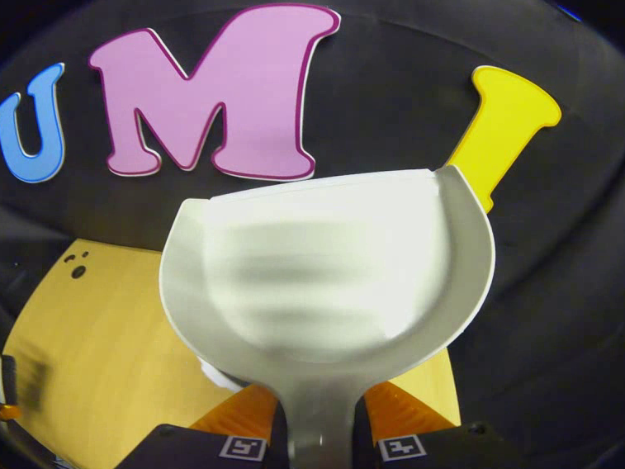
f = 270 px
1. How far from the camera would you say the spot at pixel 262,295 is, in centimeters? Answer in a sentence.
The spot at pixel 262,295 is at a depth of 15.5 cm.
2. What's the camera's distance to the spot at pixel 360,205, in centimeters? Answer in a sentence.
The spot at pixel 360,205 has a depth from the camera of 16.1 cm.
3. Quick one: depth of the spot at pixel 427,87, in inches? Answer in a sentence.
The estimated depth of the spot at pixel 427,87 from the camera is 9.1 in.
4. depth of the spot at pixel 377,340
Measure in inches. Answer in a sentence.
Along the camera's viewing axis, the spot at pixel 377,340 is 5.0 in out.
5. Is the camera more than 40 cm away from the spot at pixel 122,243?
yes
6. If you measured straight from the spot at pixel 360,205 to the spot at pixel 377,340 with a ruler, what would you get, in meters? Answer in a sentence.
In the real scene, the spot at pixel 360,205 and the spot at pixel 377,340 are separated by 0.091 m, point to point.
